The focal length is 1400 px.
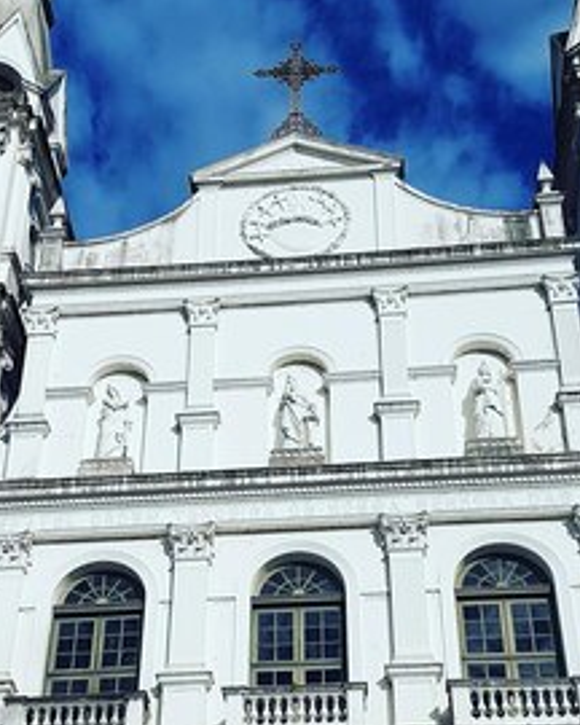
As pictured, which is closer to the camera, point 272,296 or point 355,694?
point 355,694

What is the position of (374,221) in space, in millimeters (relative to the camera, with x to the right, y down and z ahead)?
(1645, -2717, 27488)

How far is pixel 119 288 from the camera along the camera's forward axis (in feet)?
87.9

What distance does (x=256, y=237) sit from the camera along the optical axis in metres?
27.6

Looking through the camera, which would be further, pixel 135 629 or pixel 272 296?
pixel 272 296

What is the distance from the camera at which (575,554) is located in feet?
71.9

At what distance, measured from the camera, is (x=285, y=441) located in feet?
79.2

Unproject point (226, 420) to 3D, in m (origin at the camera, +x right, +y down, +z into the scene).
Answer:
(-1.11, 1.03, 24.72)

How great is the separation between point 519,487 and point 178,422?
6.08 m

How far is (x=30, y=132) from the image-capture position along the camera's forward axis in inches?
1216

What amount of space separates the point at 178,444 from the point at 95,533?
232 cm

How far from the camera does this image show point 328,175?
93.0 feet

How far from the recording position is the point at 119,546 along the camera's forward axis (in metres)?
22.9

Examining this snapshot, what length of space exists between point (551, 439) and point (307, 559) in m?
4.69

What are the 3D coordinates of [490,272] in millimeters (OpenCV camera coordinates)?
(3706, -1650, 26107)

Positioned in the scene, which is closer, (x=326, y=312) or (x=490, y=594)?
(x=490, y=594)

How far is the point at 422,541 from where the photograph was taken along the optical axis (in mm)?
22023

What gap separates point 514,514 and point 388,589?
245cm

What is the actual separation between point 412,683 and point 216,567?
3.87 meters

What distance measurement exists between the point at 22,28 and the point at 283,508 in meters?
16.8

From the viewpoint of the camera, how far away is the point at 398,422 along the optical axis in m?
24.0
